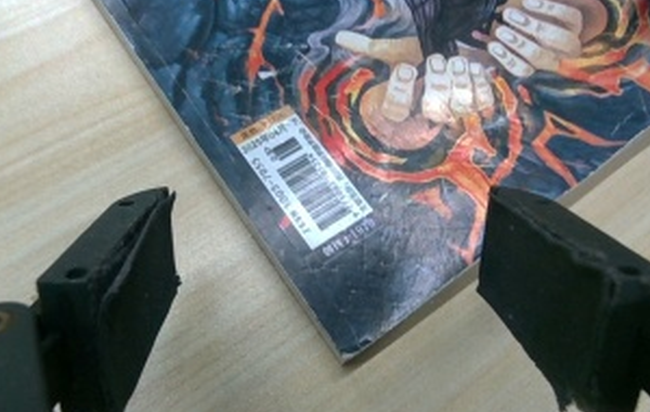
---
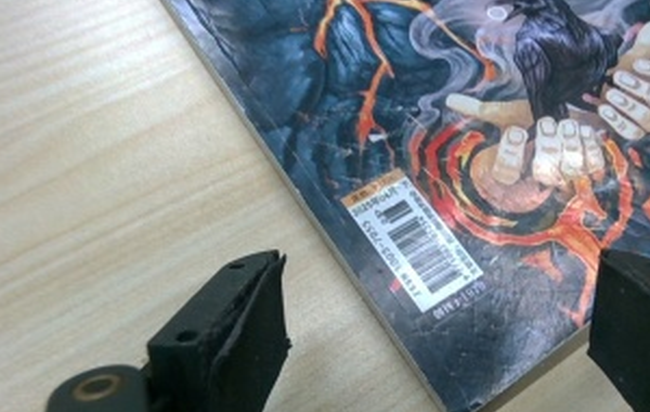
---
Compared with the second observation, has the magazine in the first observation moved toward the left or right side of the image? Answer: left
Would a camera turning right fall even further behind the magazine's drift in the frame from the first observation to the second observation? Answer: no
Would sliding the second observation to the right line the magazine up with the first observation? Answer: no
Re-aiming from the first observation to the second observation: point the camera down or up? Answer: up
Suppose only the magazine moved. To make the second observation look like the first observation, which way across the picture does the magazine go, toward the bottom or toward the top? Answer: toward the top
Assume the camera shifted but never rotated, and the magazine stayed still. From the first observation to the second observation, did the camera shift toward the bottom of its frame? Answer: no
